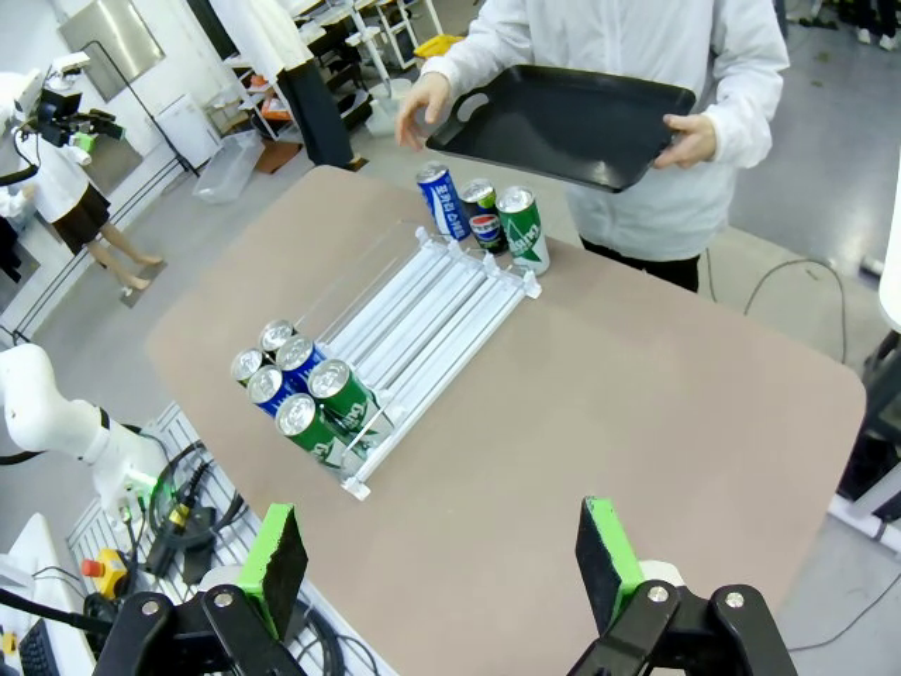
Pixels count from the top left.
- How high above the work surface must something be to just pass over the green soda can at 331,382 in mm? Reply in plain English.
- Measured up from the work surface, the highest point of the green soda can at 331,382 is at 145 millimeters.
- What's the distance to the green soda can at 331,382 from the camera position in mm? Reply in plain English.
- The estimated depth of the green soda can at 331,382 from the camera is 548 millimeters.
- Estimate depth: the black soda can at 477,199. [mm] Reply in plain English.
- The black soda can at 477,199 lies at roughly 693 millimeters from the camera.
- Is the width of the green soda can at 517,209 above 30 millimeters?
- yes
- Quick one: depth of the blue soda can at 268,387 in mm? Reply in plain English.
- From the lens, the blue soda can at 268,387 is about 576 millimeters away.
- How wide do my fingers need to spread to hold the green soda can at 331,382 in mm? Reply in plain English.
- The real width of the green soda can at 331,382 is roughly 52 millimeters.
